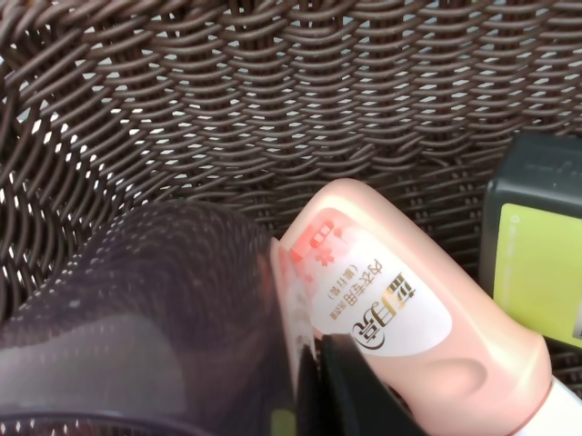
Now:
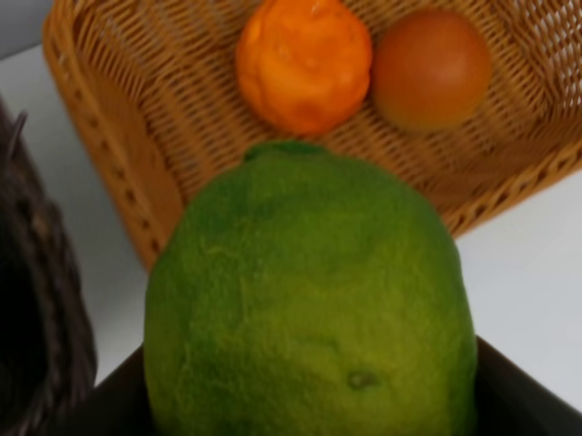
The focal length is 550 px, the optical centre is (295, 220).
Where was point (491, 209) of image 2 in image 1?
out of view
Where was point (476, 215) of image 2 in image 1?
out of view
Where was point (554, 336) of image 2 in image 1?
out of view
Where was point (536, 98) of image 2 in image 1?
out of view
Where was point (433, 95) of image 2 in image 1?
out of view
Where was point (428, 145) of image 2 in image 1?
out of view
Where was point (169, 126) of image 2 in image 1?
out of view
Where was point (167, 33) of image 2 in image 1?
out of view
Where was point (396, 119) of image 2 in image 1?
out of view
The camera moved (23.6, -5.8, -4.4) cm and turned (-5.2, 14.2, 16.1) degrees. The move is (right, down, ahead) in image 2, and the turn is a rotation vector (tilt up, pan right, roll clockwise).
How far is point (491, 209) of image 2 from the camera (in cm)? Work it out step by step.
Match in image 1: out of view, so can't triangulate
Depth ≈ 26.5 cm
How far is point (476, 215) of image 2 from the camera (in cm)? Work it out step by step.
Match in image 1: out of view, so can't triangulate
Depth ≈ 26.4 cm
